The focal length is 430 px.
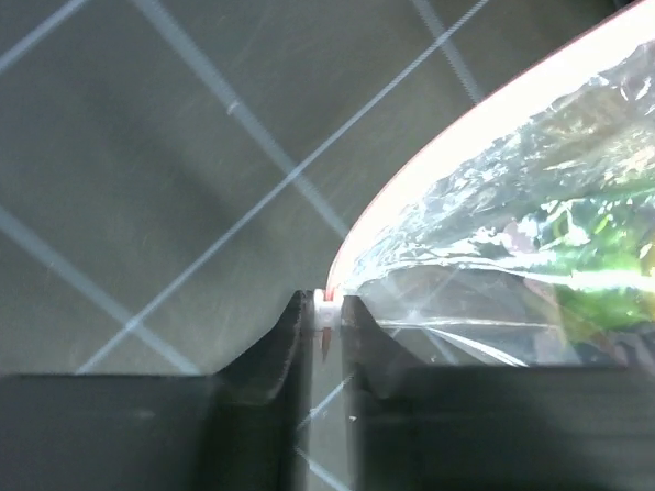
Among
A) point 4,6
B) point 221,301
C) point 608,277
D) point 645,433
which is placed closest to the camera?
point 645,433

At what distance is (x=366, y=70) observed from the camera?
8.33 inches

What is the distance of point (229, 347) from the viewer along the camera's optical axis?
22.3cm

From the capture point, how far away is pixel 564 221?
9.11 inches

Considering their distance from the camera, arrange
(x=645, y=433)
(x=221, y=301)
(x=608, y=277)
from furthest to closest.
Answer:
(x=608, y=277) → (x=221, y=301) → (x=645, y=433)

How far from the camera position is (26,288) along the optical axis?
0.188 meters

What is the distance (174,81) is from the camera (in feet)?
0.614

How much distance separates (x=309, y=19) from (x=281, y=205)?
8.7 cm

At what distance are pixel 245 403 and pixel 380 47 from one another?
0.673ft

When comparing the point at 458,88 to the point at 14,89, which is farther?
the point at 458,88

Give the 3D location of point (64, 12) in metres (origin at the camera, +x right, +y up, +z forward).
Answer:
(-0.103, 0.091, 0.170)

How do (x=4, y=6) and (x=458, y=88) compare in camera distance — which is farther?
(x=458, y=88)

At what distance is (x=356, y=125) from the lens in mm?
217

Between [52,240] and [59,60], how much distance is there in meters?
0.074

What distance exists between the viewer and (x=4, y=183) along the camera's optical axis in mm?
177

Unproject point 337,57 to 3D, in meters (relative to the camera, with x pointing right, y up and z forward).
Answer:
(0.005, 0.090, 0.206)

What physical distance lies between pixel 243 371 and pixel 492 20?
22.9 cm

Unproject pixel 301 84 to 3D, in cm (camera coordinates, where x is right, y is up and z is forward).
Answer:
(-1.2, 7.6, 20.4)

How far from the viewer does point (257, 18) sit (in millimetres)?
191

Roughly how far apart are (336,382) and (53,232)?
161 millimetres

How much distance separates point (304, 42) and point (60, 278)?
15.3 centimetres

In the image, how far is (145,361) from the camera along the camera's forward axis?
21.1 centimetres

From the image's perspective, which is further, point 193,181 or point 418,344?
point 418,344
